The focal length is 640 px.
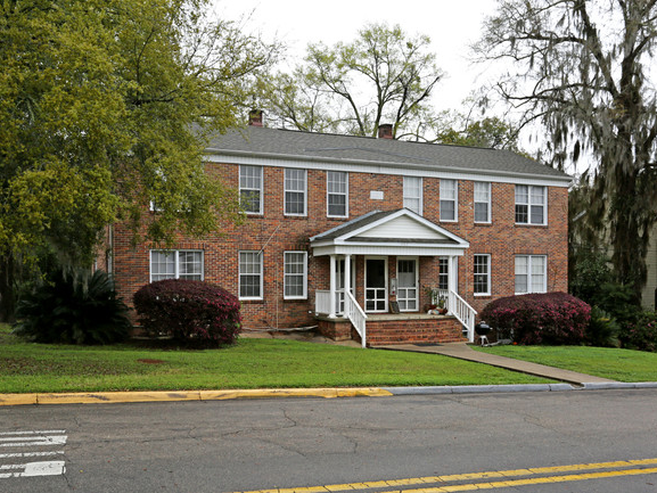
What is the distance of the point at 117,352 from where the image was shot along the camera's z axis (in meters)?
15.2

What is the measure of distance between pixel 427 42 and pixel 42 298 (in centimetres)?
3477

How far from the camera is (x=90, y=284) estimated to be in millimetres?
17643

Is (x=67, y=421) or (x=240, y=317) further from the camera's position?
(x=240, y=317)

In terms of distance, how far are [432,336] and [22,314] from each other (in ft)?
41.2

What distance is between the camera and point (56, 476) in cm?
596

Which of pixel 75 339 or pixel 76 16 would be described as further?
pixel 75 339

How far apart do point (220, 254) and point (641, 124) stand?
17.5 meters

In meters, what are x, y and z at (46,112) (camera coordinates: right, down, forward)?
(-4.90, -2.33, 11.25)

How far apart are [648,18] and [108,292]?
76.7ft

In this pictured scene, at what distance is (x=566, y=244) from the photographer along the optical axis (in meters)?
26.5

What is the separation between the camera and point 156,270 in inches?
809

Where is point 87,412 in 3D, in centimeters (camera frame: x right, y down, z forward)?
(-339, 234, 910)

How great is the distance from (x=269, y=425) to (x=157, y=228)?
782cm

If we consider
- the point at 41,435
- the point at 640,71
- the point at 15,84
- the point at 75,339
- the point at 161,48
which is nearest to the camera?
the point at 41,435

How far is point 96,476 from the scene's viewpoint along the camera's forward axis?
5990mm

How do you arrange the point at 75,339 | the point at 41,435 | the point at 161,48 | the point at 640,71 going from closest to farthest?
the point at 41,435, the point at 161,48, the point at 75,339, the point at 640,71

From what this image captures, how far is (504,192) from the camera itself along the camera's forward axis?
2556 centimetres

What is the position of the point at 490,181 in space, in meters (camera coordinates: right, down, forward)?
(6.38, -2.56, 25.27)

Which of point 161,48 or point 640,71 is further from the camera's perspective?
point 640,71

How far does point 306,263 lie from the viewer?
22.4 meters

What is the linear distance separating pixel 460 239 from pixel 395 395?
39.2 feet

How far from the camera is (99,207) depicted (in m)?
11.6
